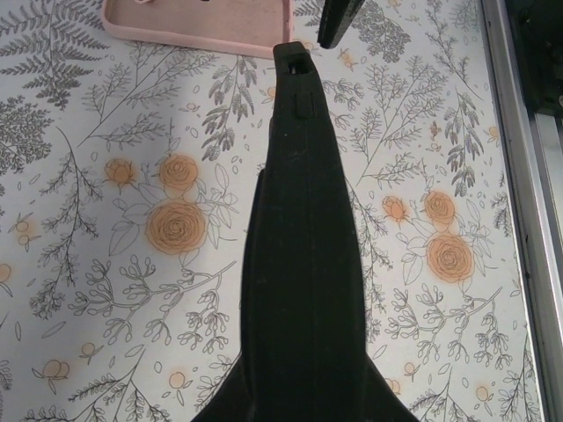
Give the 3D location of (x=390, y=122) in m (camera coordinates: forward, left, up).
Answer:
(0.322, -0.093, 0.076)

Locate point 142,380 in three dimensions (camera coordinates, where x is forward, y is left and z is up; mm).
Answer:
(226, 81, -100)

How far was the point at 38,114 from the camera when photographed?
27.3 cm

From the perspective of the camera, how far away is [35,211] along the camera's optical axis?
0.250 m

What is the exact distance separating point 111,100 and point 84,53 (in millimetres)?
48

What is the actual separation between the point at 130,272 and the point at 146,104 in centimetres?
12.7

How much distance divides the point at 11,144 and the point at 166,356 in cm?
17.7

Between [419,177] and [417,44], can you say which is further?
[417,44]

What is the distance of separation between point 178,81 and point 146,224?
0.119 m

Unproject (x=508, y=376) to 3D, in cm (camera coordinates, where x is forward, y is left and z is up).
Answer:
(26.2, -16.1, -11.8)

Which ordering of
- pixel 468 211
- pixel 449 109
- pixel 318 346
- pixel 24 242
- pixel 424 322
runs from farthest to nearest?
pixel 449 109
pixel 468 211
pixel 424 322
pixel 24 242
pixel 318 346

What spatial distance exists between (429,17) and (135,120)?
0.303 m

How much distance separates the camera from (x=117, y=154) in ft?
0.894

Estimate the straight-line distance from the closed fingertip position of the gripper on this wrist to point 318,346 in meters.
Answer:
0.048

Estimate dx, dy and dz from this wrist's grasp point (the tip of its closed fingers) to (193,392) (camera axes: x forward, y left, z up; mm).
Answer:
(133, 58, -74)

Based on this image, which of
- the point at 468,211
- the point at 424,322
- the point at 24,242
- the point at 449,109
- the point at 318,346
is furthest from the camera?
the point at 449,109

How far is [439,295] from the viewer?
275mm

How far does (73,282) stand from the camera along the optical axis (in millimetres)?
239

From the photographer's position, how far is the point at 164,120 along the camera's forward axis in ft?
0.944

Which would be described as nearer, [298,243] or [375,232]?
[298,243]

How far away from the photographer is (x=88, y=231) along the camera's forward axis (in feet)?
0.823

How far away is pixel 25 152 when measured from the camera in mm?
262

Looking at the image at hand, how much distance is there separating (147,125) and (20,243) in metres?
0.113

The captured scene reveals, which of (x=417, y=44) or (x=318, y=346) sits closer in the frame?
(x=318, y=346)

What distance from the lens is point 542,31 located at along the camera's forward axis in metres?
0.361

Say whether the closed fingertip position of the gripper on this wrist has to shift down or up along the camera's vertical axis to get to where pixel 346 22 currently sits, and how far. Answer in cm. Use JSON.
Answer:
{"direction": "up", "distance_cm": 10.9}

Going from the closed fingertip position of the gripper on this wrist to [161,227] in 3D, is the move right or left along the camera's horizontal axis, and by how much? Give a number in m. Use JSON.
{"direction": "left", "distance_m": 0.086}
